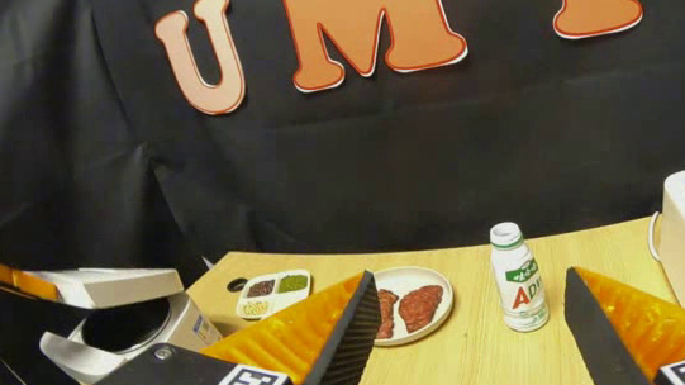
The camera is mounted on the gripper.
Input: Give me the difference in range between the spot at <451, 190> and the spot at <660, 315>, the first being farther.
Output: About 0.686 meters
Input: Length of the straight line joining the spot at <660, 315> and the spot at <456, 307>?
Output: About 0.541 meters
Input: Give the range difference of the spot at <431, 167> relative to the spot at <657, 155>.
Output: About 0.222 meters
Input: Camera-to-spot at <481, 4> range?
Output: About 0.560 meters
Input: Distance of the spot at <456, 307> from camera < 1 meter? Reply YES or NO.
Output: YES
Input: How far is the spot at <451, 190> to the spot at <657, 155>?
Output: About 0.401 meters
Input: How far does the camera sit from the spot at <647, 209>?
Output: About 0.612 meters
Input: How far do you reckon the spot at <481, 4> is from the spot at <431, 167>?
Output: About 0.360 meters
